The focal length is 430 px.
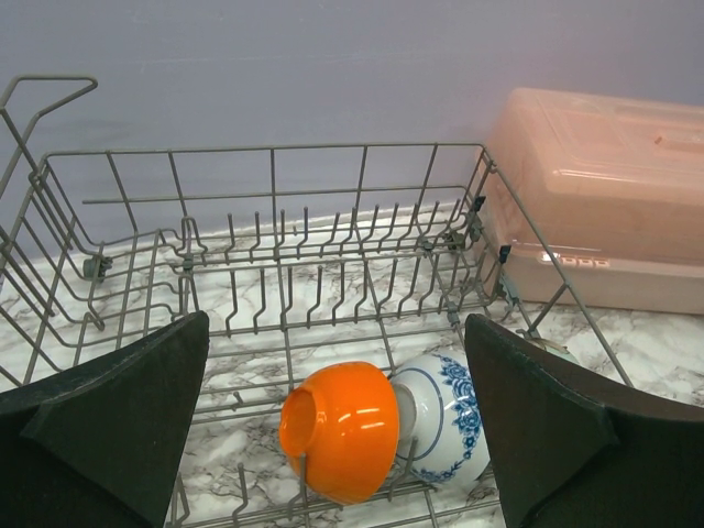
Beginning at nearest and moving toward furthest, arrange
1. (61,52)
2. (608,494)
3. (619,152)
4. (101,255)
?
(608,494)
(61,52)
(619,152)
(101,255)

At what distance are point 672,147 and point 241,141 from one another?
50.0 centimetres

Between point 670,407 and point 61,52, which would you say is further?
point 61,52

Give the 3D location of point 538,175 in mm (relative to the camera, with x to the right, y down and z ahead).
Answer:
(191, -98, 449)

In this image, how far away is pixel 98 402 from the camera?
86 millimetres

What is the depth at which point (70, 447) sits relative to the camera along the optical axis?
7.8cm

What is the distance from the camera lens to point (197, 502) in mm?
393

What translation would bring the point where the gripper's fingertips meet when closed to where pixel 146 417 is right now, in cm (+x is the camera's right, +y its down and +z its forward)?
(-4.5, 1.8, -4.4)

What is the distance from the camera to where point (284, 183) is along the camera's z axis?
57.9 cm

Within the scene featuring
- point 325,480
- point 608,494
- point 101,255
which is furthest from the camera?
point 101,255

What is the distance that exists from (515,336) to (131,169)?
1.681ft

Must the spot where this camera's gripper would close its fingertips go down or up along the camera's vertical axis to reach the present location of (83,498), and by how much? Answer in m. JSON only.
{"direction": "down", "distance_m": 0.025}

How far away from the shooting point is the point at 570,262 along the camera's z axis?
0.486 meters

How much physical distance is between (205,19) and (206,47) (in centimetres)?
2.7

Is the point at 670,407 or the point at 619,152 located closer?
the point at 670,407

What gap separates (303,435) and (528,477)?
270mm

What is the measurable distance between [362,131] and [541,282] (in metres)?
0.295

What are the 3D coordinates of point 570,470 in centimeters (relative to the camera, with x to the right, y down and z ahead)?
(3.9, 3.6, 7.7)

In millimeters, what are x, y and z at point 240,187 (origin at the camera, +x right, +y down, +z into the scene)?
(-152, -107, 566)

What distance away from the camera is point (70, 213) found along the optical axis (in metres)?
0.520

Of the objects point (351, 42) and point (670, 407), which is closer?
point (670, 407)

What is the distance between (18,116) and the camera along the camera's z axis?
1.401 feet

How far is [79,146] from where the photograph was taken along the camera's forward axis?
1.535ft

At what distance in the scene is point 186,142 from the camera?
1.637 ft

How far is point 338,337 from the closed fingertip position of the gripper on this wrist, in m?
0.379

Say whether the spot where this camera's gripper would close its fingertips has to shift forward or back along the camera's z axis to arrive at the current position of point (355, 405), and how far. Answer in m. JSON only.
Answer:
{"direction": "forward", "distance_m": 0.182}

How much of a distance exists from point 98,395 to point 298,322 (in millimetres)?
447
